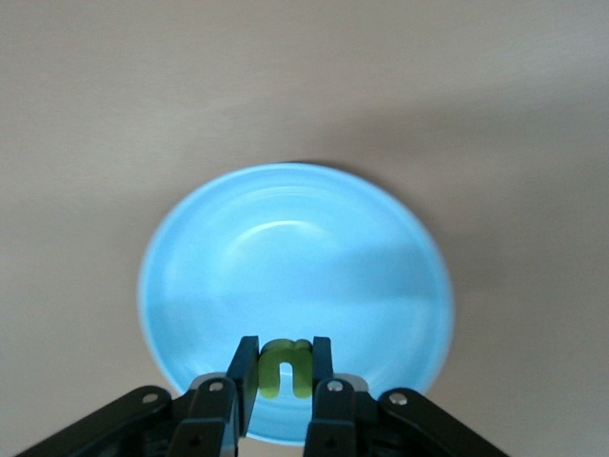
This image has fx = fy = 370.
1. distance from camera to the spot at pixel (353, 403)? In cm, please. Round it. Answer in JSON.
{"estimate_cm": 11}
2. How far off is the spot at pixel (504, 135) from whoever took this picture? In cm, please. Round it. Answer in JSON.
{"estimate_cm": 22}
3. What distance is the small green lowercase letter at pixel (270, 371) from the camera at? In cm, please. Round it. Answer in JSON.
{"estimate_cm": 15}
